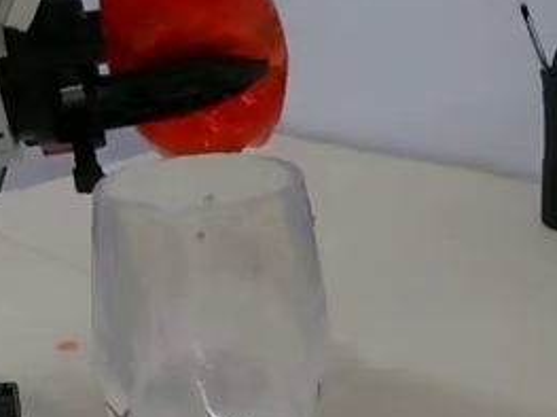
The camera depth at the spot at x=96, y=68 is 13.5 inches.
The spot at x=198, y=130 has a depth from the camera of 14.3 inches.
Of the spot at x=128, y=272 and the spot at x=34, y=100, the camera is farther from the spot at x=34, y=100.
The distance between the lens and the spot at x=195, y=333 is 8.6 inches.
The spot at x=34, y=100 lies at a distance from the spot at x=198, y=130 of about 2.7 inches.
The vector from the spot at x=195, y=333 to the spot at x=191, y=399 has a length of 0.7 inches.
